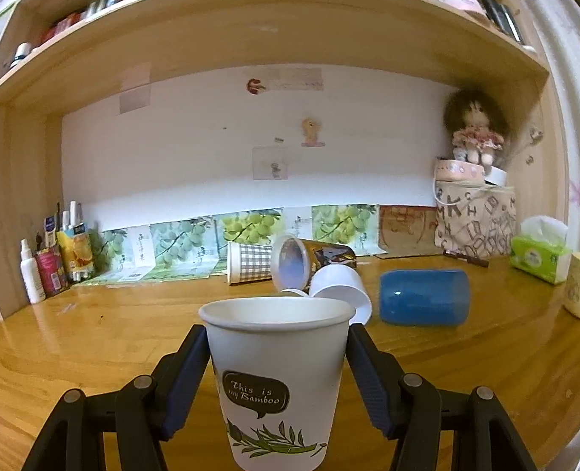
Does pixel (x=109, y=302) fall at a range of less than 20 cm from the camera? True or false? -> False
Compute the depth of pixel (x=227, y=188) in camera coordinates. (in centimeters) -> 53.5
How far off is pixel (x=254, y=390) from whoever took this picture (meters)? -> 0.084
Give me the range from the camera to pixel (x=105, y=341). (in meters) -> 0.241
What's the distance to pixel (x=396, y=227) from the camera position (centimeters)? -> 58.2
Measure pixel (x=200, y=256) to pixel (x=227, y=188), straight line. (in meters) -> 0.159
